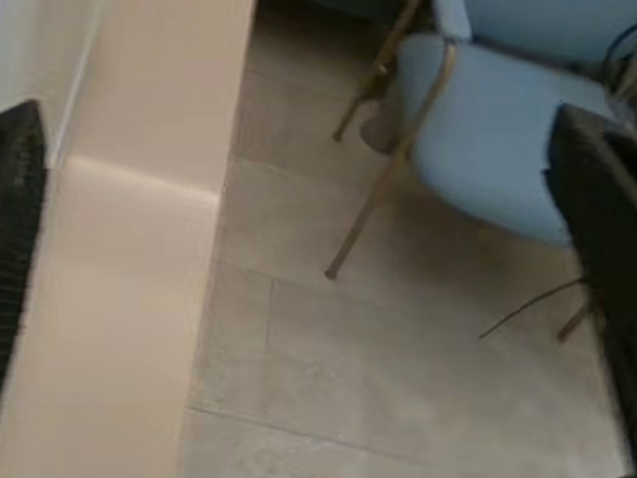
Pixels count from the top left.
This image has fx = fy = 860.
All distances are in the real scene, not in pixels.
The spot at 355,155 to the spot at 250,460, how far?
approx. 0.89 m
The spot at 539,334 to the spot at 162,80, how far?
approx. 1.54 m
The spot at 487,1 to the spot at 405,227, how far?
approx. 0.54 m
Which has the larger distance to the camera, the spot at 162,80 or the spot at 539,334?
the spot at 539,334
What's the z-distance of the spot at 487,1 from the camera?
approx. 1.78 m
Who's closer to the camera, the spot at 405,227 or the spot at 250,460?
the spot at 250,460
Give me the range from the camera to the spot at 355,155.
approx. 2.11 m
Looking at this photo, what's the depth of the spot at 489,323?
approx. 1.92 m
